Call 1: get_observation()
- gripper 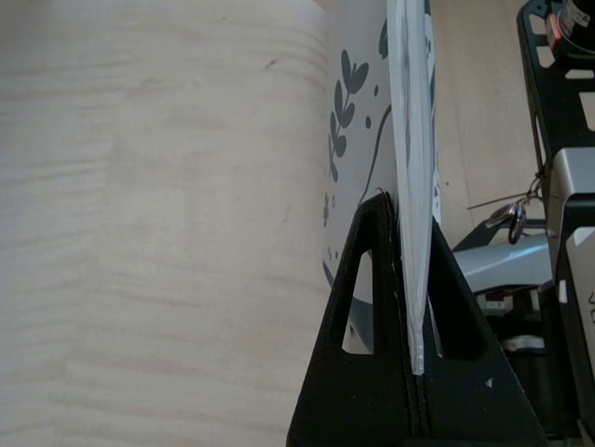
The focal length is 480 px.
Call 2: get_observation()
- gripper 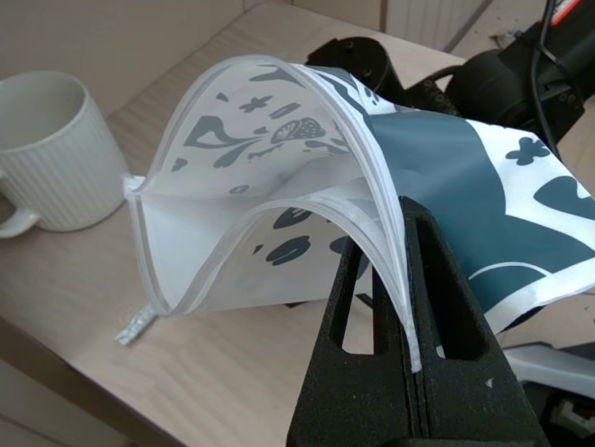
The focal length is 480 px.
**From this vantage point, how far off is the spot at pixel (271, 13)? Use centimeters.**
Roughly 60.0 cm

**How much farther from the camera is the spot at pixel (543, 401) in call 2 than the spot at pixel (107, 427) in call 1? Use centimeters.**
56.8 cm

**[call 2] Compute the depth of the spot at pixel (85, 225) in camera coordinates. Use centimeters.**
Roughly 41.3 cm

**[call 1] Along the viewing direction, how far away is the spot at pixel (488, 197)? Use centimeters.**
Roughly 107.0 cm

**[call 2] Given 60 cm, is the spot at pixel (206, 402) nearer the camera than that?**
Yes

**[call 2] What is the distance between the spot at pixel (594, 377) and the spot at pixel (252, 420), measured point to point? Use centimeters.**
Roughly 71.8 cm

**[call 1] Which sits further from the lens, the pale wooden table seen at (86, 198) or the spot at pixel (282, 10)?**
The spot at pixel (282, 10)

